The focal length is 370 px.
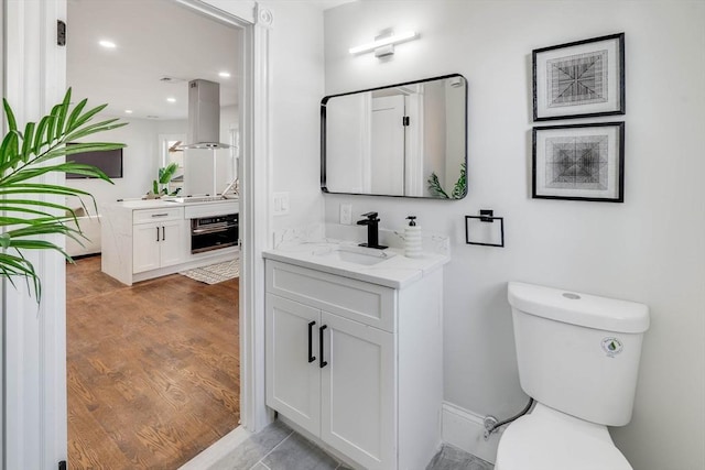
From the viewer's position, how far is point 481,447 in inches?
68.4

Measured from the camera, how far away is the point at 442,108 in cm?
176

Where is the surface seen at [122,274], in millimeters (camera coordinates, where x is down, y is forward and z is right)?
(476, 4441, -2754)

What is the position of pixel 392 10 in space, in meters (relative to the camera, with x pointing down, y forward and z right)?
(-1.16, 1.91, 0.21)

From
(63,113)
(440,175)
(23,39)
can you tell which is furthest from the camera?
(440,175)

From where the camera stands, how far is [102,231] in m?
4.74

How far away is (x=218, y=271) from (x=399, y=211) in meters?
3.65

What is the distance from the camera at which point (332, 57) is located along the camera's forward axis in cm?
217

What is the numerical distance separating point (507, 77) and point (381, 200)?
2.74 ft

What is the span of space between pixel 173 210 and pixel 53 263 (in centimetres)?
373

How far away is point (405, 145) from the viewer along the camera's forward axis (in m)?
1.91

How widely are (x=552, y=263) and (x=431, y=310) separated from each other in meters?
0.55

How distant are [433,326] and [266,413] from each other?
1006 mm

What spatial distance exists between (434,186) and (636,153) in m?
0.79

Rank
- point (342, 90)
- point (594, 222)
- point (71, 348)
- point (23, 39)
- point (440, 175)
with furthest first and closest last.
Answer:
1. point (71, 348)
2. point (342, 90)
3. point (440, 175)
4. point (594, 222)
5. point (23, 39)

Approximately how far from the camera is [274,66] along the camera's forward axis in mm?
1889

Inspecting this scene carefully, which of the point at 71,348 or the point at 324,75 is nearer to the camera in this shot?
the point at 324,75

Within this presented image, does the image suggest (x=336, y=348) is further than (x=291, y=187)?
No

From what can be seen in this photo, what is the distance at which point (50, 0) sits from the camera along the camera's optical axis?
1.12 m

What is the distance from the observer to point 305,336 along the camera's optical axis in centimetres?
173

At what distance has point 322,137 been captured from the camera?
2199 mm

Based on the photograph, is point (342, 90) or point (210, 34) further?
point (210, 34)

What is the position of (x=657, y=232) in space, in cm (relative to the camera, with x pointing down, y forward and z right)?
(-1, 132, 109)
